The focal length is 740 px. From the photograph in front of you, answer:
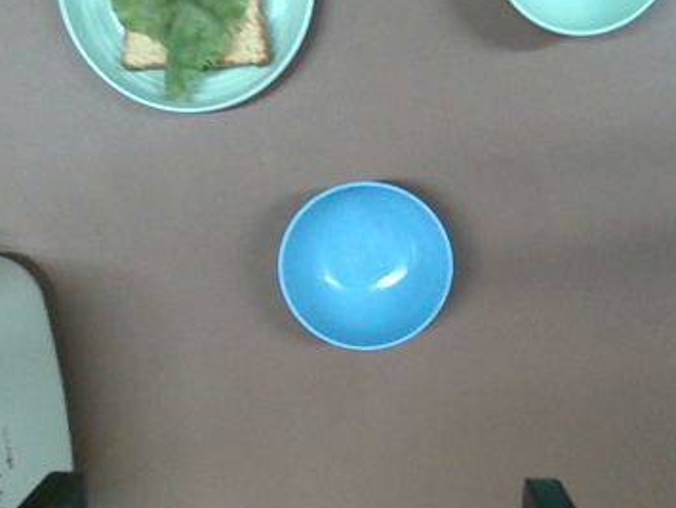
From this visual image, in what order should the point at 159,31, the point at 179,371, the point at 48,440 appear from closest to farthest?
the point at 159,31
the point at 48,440
the point at 179,371

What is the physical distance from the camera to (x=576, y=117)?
1.964 ft

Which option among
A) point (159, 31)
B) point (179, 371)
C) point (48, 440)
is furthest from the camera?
point (179, 371)

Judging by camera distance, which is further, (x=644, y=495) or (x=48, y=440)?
(x=644, y=495)

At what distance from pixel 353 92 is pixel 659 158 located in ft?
0.85

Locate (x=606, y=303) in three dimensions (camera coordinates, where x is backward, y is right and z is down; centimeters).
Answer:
(-63.0, 23.1, 4.2)

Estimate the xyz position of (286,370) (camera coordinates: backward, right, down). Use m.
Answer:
(-0.656, -0.045, 0.102)

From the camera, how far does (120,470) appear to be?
2.241 ft

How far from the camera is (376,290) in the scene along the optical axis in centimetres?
62.2

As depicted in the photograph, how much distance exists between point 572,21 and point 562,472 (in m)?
0.39

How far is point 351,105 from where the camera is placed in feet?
1.99

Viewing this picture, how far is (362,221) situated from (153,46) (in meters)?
0.22

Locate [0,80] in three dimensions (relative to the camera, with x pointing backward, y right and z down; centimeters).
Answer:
(-61.1, -27.9, -14.4)

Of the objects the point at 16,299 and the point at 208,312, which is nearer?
the point at 16,299

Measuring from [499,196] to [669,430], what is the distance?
0.26 m

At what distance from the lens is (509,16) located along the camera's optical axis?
1.915 ft

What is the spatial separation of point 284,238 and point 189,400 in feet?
0.61

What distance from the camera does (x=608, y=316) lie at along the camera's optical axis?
2.074 ft

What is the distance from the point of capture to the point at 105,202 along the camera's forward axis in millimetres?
630

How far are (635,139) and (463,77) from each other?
0.15 metres

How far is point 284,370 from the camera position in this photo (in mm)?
657

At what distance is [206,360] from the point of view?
0.66m

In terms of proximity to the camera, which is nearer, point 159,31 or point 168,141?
point 159,31
